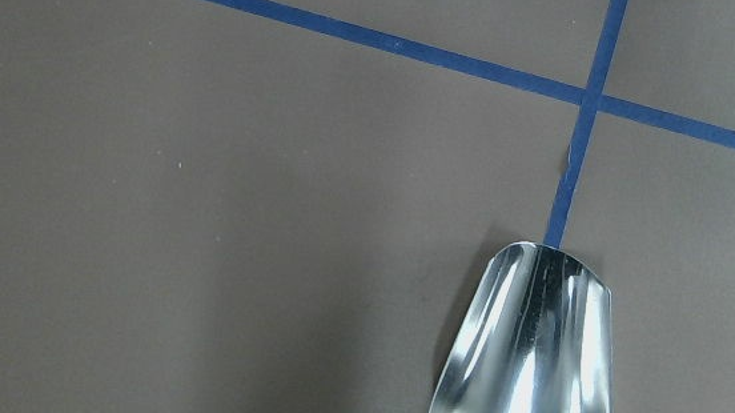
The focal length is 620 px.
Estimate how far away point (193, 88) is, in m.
0.35
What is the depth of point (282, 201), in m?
0.35
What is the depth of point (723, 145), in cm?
36.0
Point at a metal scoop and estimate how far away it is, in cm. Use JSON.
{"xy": [522, 393], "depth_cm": 32.9}
